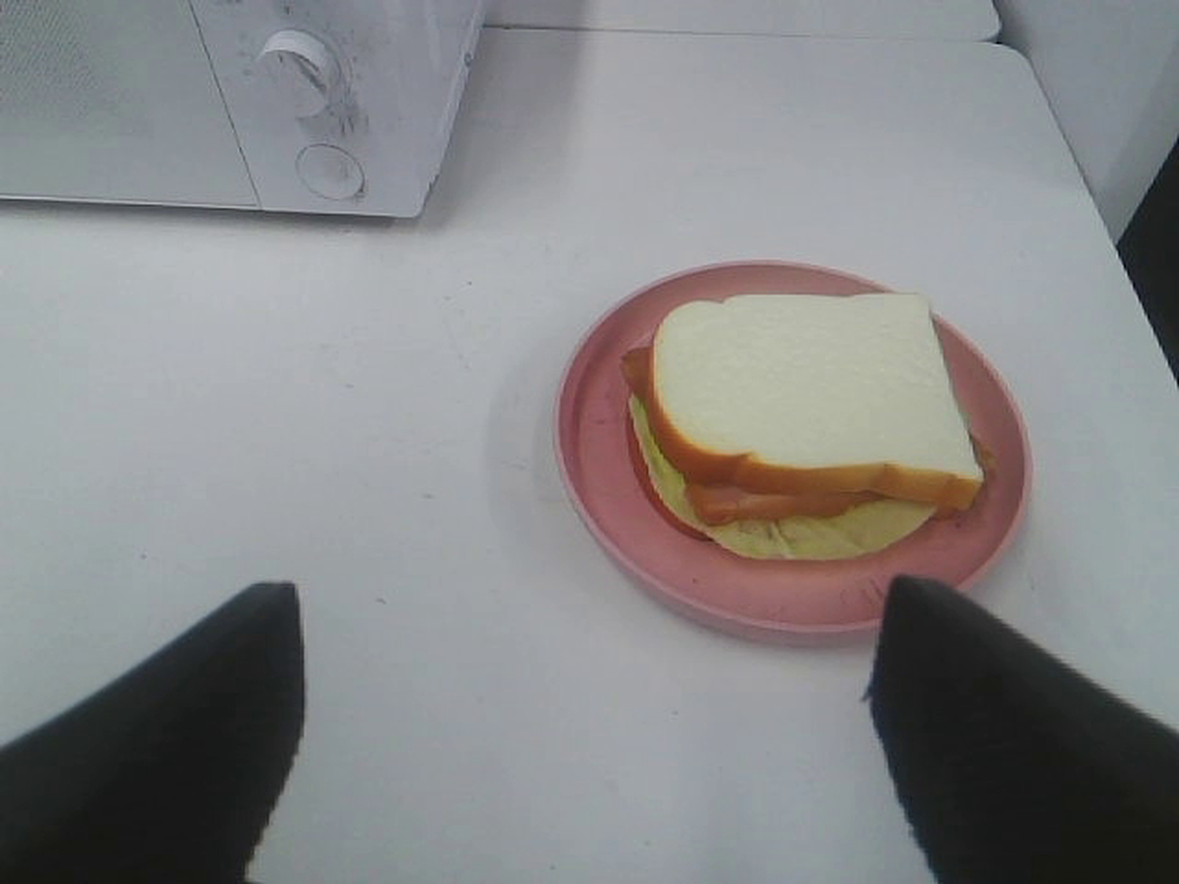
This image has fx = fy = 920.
The longer of the sandwich and the round button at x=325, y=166 in real life is the sandwich.
The photo shows the microwave at x=271, y=105, relative to the pink plate at x=759, y=599, on the left.
the on-screen vertical direction for getting the sandwich to the round button is up
For the round button versus the pink plate at x=759, y=599 in the camera frame, the vertical direction is up.
Horizontal move in the image needed to bring the pink plate at x=759, y=599 to the round button: left.
To place the sandwich at the round button, the robot would have to move it horizontally to the left in the image.
